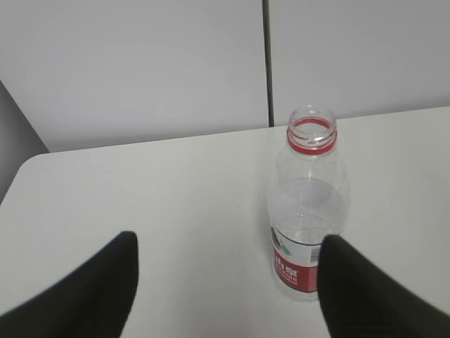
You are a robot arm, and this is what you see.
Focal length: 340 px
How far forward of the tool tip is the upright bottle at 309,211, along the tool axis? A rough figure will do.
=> About 12cm.
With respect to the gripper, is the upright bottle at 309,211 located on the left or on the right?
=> I'm going with right.
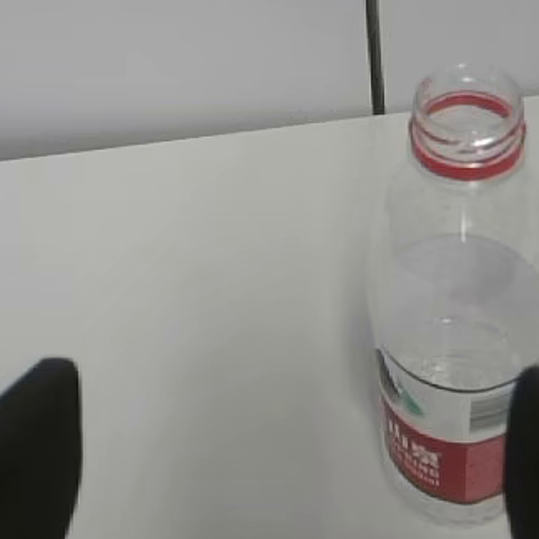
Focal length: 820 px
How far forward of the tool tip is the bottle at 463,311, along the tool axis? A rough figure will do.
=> About 12cm.
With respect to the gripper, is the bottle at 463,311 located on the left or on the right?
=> I'm going with right.
